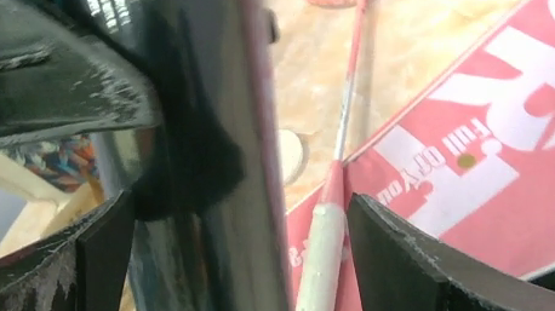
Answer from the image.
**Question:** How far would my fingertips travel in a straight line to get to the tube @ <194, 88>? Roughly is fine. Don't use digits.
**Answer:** forty-one millimetres

